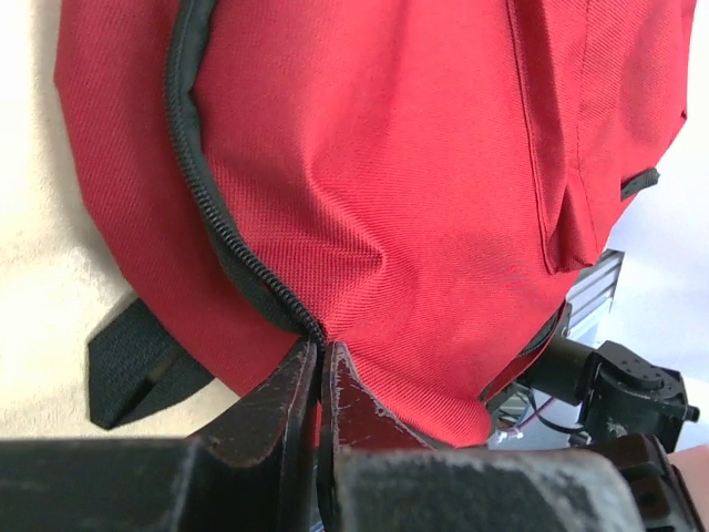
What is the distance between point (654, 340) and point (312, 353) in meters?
0.74

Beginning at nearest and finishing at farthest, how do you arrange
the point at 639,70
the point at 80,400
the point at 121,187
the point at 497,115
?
the point at 121,187
the point at 80,400
the point at 497,115
the point at 639,70

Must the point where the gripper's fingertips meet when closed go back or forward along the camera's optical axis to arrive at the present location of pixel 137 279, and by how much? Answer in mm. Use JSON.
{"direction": "forward", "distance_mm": 24}

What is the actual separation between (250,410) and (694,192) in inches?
28.50

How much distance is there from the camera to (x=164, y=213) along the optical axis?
165mm

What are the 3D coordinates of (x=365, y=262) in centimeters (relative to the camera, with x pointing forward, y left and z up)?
(15.2, -0.3, 0.1)

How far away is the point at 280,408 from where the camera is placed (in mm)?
89

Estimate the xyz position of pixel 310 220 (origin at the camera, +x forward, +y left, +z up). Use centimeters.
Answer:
(14.6, 1.3, 1.4)

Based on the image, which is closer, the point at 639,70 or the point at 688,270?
the point at 639,70

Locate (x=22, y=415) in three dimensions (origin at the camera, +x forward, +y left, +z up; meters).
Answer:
(0.173, 0.123, -0.055)

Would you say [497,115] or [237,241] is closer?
[237,241]

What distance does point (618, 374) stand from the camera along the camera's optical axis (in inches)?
17.18

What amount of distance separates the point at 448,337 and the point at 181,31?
172 mm

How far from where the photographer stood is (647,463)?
8.74 inches

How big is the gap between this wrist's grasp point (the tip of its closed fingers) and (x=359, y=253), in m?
0.03

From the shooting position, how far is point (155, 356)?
0.663 feet

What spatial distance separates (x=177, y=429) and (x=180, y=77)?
165 mm

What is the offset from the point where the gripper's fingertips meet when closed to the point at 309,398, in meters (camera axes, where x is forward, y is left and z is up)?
(-0.045, 0.000, -0.003)

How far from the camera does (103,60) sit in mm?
148

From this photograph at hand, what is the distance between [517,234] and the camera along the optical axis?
0.833 ft

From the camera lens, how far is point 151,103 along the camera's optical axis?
0.15 m

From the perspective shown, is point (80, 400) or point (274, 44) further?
point (80, 400)

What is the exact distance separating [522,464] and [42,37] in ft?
0.59

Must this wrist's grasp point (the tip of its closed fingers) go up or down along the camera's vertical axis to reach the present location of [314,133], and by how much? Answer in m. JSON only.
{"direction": "up", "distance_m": 0.065}

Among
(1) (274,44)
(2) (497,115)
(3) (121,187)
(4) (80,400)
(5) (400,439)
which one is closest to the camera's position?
(5) (400,439)

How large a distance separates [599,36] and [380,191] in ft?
0.50

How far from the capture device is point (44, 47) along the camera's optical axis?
0.486 feet
